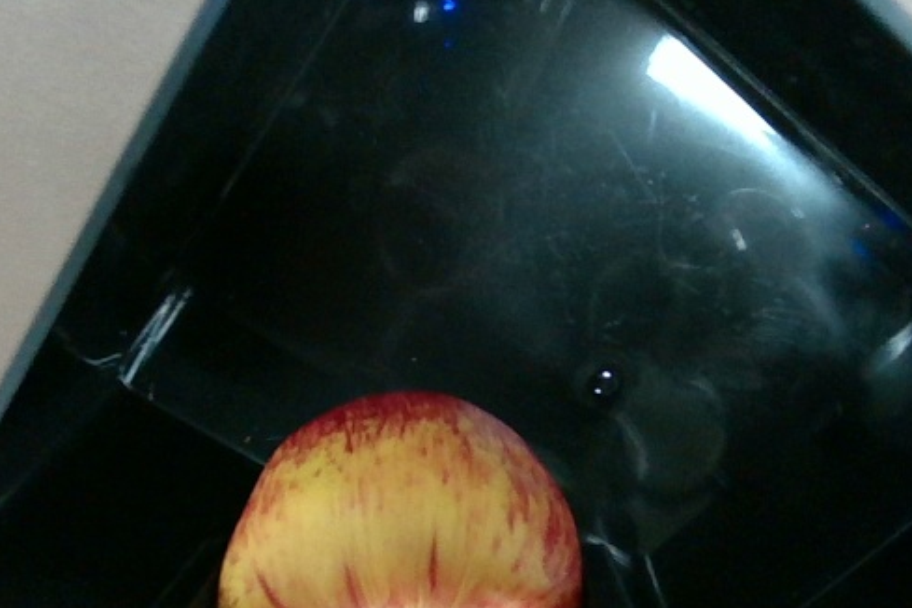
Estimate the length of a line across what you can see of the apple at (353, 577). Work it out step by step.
True size ≈ 6.6 cm
Opposite edges: (221, 577), (582, 577)
Apparent size = 582 - 221 = 361 px
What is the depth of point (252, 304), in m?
0.263
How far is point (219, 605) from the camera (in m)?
0.135
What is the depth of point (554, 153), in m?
0.238
